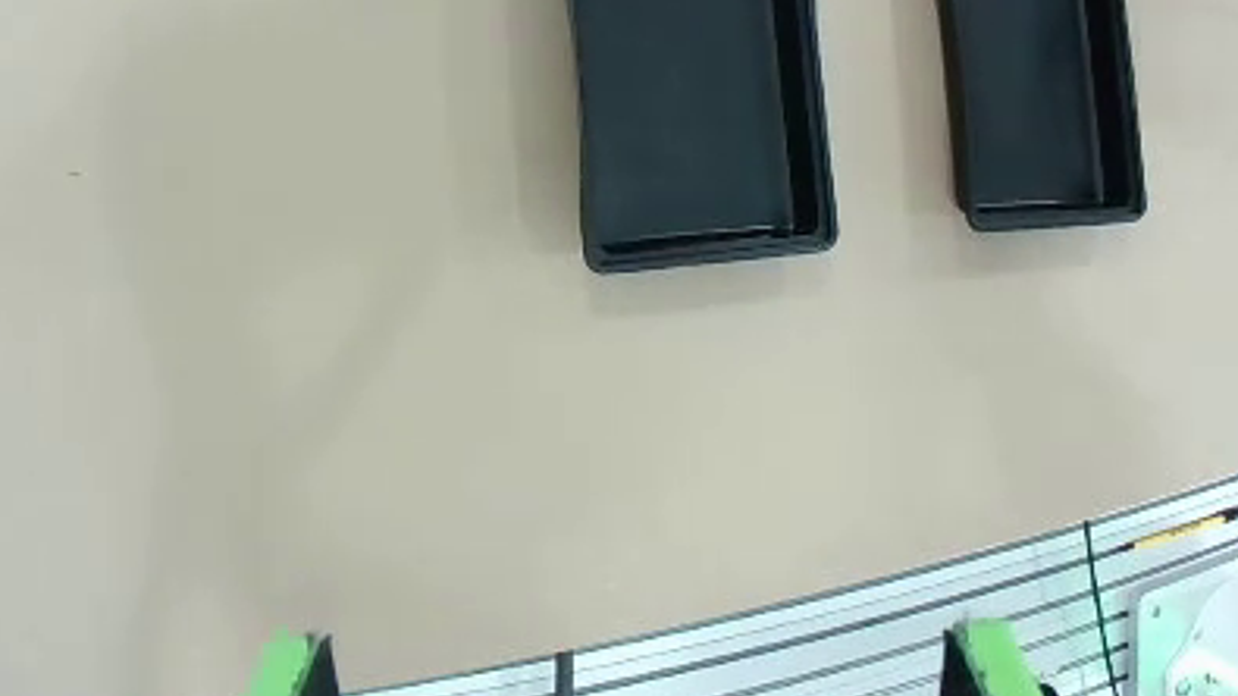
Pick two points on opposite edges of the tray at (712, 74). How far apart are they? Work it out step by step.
Real size: about 12.7 cm
Endpoints: (579, 85), (816, 66)
Size in the image = sqrt((816 - 579)^2 + (85 - 66)^2) = 238 px
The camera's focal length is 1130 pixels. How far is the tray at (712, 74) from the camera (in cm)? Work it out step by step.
Depth = focal length * real size / size in the image = 1130 * 12.7 / 238 = 60.3 cm
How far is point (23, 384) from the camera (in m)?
0.49
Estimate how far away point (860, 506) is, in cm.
63.5
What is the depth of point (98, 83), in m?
0.50
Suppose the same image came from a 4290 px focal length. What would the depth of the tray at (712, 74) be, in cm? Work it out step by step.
Depth = focal length * real size / size in the image = 4290 * 12.7 / 238 = 228.9 cm
